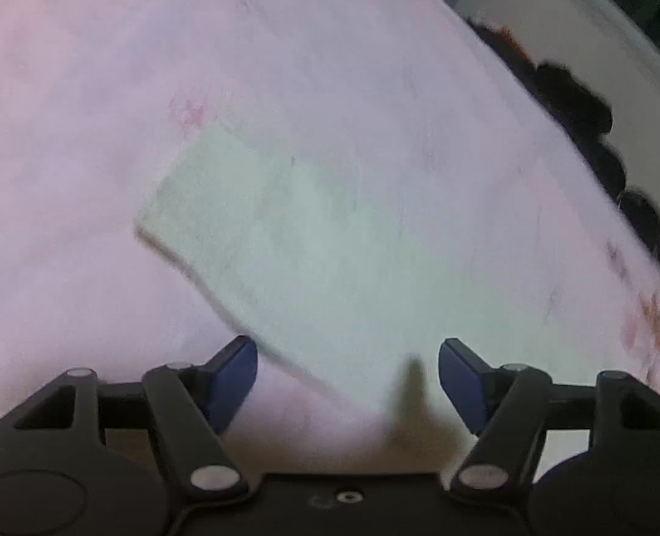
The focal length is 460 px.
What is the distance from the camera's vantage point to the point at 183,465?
6.4 centimetres

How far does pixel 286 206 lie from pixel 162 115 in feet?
0.193

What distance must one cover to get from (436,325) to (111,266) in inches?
4.66

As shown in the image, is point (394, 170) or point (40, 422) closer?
point (40, 422)

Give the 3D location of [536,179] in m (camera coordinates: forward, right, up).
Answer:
(0.283, 0.141, 0.059)

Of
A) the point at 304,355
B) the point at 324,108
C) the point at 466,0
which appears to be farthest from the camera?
the point at 466,0

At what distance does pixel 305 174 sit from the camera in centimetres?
17.7

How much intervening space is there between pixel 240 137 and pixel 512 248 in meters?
0.150

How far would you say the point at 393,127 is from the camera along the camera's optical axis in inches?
8.82

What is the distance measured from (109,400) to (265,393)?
0.170 ft

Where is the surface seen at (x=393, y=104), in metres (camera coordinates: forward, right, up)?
(0.235, 0.035, 0.090)

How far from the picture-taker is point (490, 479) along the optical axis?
0.059m

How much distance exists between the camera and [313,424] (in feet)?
0.423

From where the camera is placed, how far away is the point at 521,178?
0.271 m

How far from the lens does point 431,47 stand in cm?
30.5

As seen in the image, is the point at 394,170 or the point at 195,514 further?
the point at 394,170

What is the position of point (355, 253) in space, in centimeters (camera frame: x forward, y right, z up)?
(17.0, 1.0, 0.5)

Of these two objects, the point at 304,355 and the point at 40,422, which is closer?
the point at 40,422

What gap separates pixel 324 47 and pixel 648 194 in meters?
1.847

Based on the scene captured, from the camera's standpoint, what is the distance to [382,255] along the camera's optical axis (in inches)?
6.90

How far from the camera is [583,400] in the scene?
3.39 inches

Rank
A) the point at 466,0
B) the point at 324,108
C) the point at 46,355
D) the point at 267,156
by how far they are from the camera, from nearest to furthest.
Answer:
the point at 46,355
the point at 267,156
the point at 324,108
the point at 466,0

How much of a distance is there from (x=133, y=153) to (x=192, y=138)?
0.082ft
